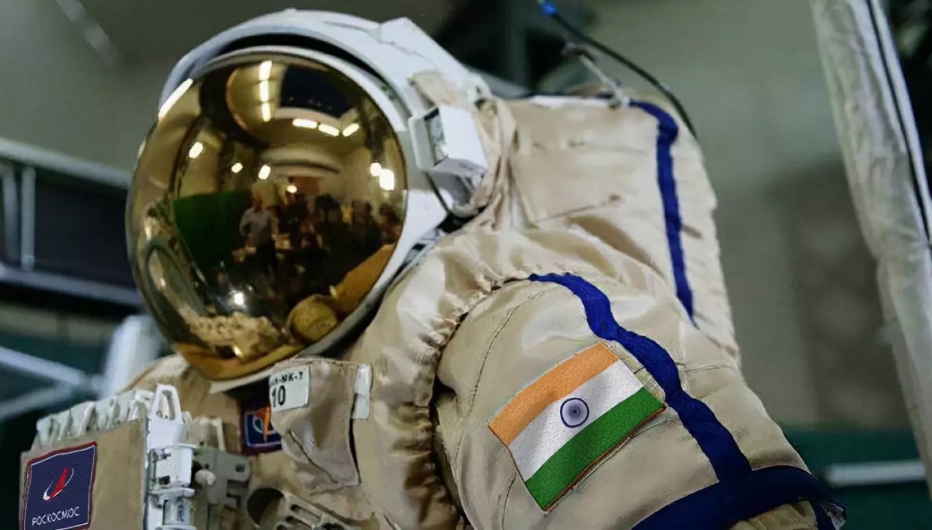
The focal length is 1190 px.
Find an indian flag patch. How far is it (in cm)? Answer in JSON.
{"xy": [572, 420], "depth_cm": 101.0}
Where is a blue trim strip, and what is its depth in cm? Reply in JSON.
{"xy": [665, 378], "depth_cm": 101.9}
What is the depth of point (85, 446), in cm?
139.0
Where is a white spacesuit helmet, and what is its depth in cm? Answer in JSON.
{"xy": [295, 183], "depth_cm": 138.0}
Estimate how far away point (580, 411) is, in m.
1.011
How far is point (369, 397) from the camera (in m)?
1.249
